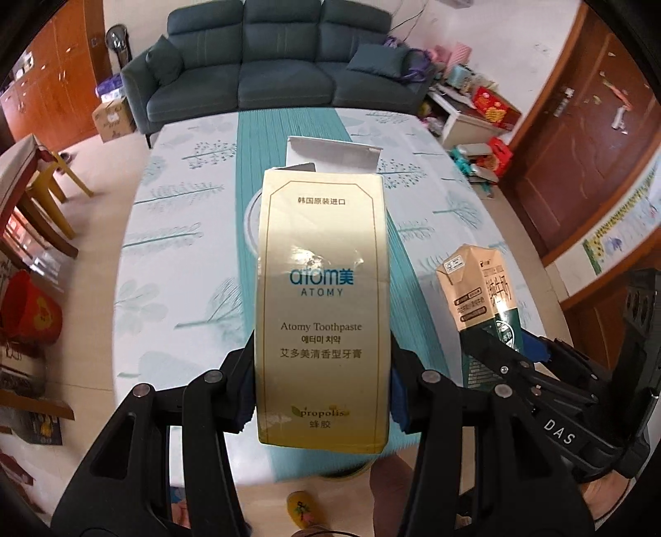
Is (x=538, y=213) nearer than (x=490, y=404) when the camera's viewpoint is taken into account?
No

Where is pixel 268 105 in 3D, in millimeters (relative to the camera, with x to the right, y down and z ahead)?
(-386, -1052, 1450)

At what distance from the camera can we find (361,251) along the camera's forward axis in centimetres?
10.0

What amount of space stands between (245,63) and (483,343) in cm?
230.9

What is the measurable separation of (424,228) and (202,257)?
367 millimetres

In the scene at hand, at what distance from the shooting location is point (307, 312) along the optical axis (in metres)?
0.095

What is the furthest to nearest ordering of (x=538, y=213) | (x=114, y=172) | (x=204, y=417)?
(x=538, y=213), (x=114, y=172), (x=204, y=417)

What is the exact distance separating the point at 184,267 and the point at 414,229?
14.74 inches

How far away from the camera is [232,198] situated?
1.295 ft

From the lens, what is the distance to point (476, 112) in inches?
60.56

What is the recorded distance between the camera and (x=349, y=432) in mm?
83

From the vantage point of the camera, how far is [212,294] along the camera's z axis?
1.003 feet

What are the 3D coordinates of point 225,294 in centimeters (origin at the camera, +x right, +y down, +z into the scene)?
(-12.9, 4.2, 31.0)

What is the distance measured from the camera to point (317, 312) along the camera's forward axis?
0.095 meters

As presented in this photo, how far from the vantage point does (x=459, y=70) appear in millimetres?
1489

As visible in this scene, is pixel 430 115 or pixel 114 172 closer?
pixel 114 172

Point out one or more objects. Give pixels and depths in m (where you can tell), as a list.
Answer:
- table (177, 256): 0.321 m
- carton (481, 301): 0.174 m
- pale gold toothpaste box (324, 306): 0.095 m
- yellow chair (49, 180)
- dark blue sofa (264, 66): 1.509 m

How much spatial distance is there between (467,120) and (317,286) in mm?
2051
